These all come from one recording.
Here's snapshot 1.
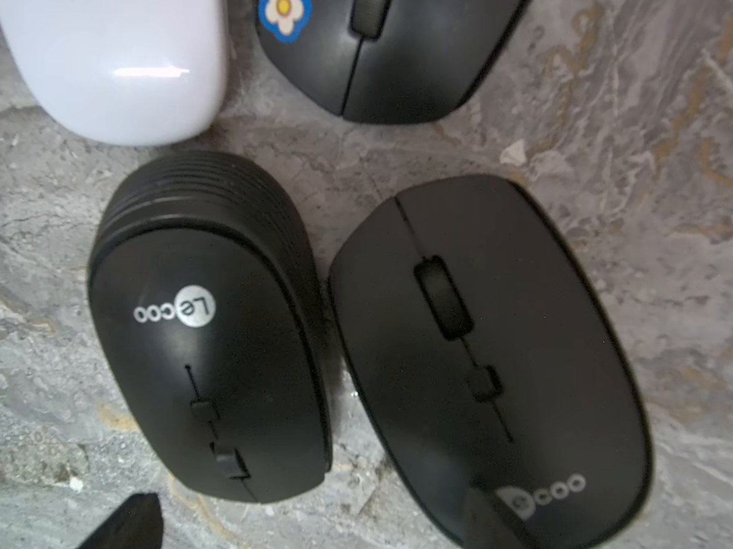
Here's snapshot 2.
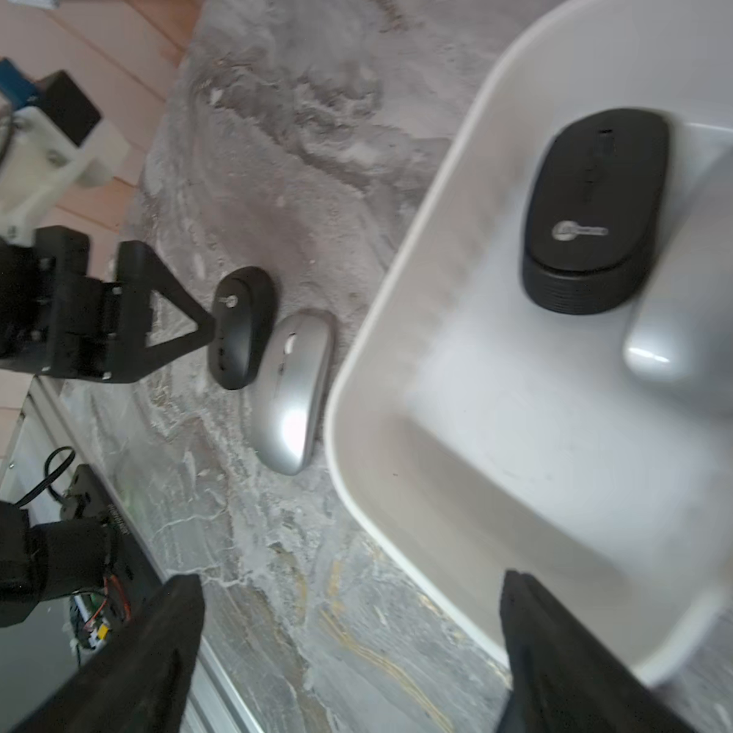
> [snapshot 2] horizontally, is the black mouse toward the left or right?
Left
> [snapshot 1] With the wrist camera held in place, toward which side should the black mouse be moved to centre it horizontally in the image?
Left
